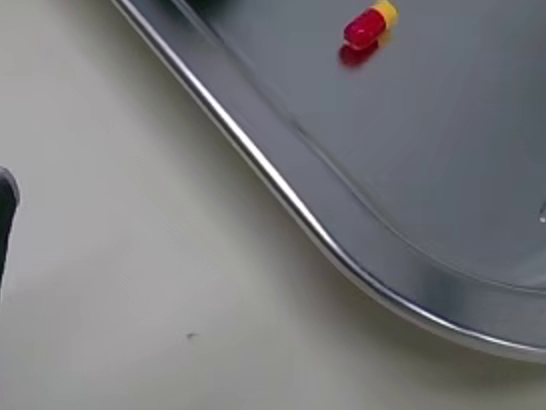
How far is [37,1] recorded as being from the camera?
7.56 inches

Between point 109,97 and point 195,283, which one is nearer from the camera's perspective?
point 195,283

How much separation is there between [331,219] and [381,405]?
0.04 metres

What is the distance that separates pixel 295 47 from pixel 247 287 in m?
0.07

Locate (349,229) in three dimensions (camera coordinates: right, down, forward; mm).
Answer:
(13, 4, 141)

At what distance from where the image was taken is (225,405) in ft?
0.46

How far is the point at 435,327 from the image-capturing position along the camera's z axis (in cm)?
13.6

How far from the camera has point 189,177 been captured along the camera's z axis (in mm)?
167

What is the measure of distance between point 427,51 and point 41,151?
0.10m

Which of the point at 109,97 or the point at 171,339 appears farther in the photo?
the point at 109,97

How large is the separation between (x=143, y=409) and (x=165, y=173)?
0.170 feet

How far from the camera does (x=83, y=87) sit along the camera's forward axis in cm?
17.8

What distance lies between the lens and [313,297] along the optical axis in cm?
15.5

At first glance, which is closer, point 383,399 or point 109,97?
point 383,399

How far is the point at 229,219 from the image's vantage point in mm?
163

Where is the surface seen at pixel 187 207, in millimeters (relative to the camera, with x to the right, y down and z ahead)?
(-18, 0, 163)

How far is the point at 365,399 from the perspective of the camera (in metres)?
0.14

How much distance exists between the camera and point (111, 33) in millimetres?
189

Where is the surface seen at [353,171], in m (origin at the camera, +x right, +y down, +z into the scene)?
(0.018, -0.008, 0.177)

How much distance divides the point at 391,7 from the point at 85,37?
0.261ft
